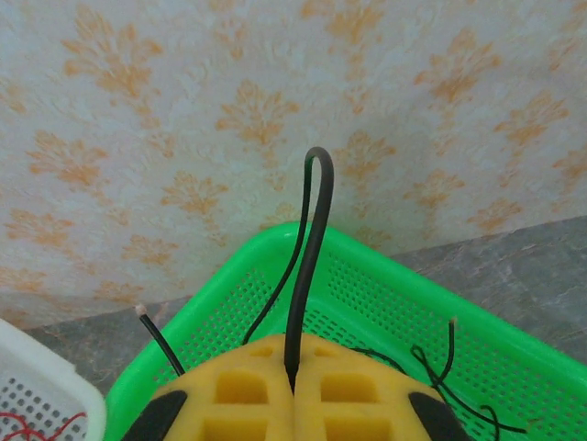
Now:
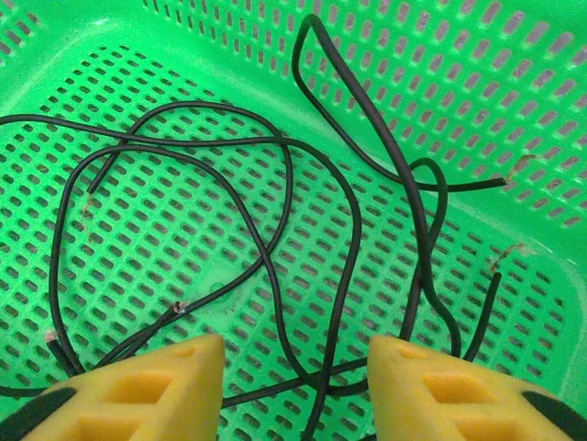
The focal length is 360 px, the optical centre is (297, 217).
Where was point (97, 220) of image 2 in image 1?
hidden
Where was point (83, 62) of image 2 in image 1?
hidden
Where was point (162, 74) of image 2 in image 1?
[337, 331]
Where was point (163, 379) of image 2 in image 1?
on the gripper
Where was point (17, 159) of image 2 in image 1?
hidden
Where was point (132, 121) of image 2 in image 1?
hidden
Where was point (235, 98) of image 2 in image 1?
[377, 349]
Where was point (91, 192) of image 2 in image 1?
hidden
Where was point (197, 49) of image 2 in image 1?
[357, 319]
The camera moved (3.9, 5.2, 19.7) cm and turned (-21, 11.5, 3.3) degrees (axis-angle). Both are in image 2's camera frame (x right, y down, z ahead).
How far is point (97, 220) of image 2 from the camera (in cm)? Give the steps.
Same point in image 1: hidden, so can't triangulate
Estimated depth ≈ 17.0 cm
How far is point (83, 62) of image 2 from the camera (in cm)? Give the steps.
Same point in image 1: hidden, so can't triangulate
Estimated depth ≈ 19.4 cm
